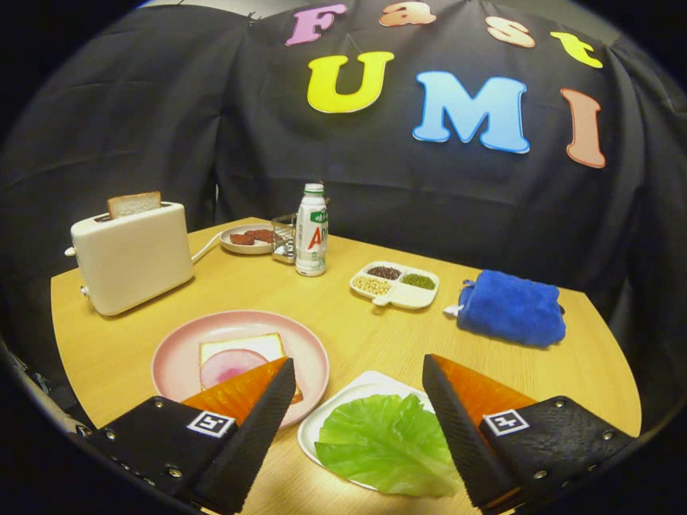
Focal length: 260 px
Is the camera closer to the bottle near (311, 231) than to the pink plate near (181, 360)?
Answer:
no
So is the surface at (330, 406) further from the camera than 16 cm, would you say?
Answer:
yes
